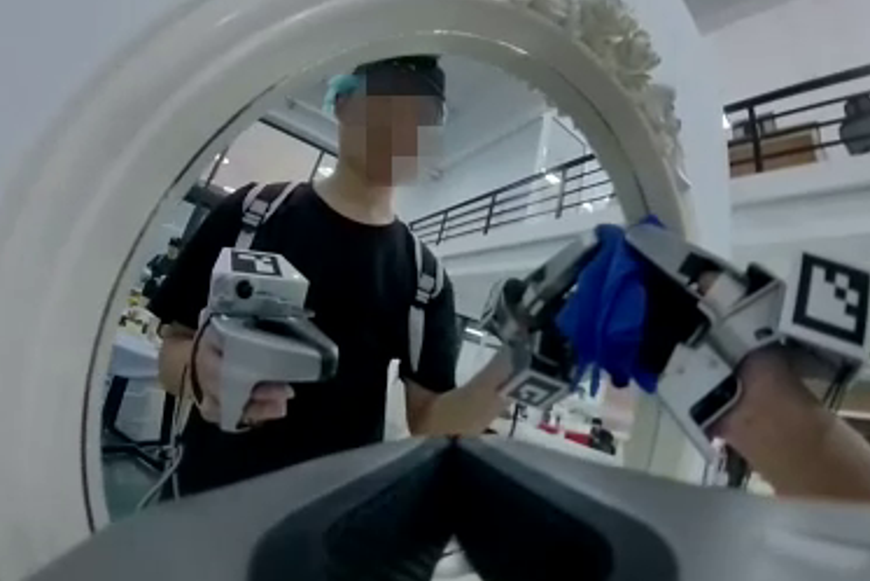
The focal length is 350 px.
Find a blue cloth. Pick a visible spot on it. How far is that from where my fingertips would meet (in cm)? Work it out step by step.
Where the fingertips would meet: at (467, 425), depth ≈ 11.0 cm
Blue cloth: at (602, 320), depth ≈ 26.1 cm
Forward = object depth - fingertip depth = 26.1 - 11.0 = 15.1 cm
Right of the fingertips ≈ 11.7 cm
Down from the fingertips ≈ -0.8 cm
Total distance = √(forward² + right² + down²) = √(15.1² + 11.7² + (-0.8)²) = 19.1 cm
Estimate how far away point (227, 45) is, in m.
0.114
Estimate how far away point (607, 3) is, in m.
0.232
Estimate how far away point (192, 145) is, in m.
0.129
